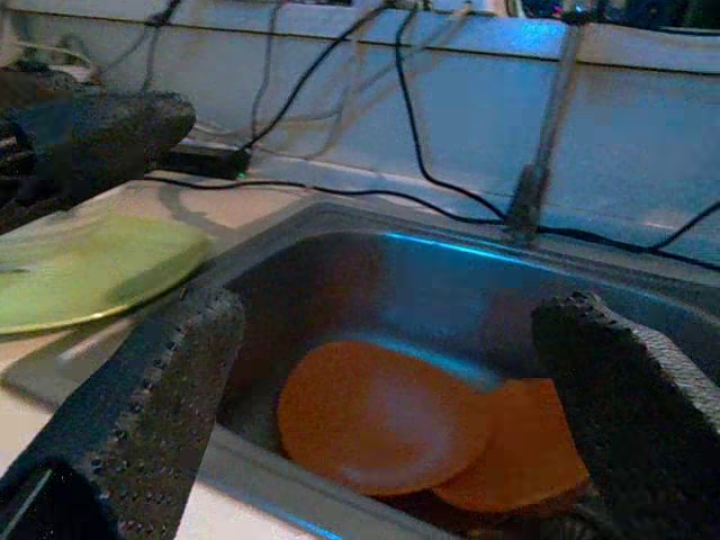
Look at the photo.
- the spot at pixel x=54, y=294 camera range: 34.2 centimeters
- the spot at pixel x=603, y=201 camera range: 51.7 centimeters
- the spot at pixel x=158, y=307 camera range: 34.0 centimeters
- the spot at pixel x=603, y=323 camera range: 8.1 centimeters
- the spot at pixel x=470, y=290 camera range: 51.7 centimeters
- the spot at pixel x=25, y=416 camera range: 23.7 centimeters
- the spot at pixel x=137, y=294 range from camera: 33.7 centimeters
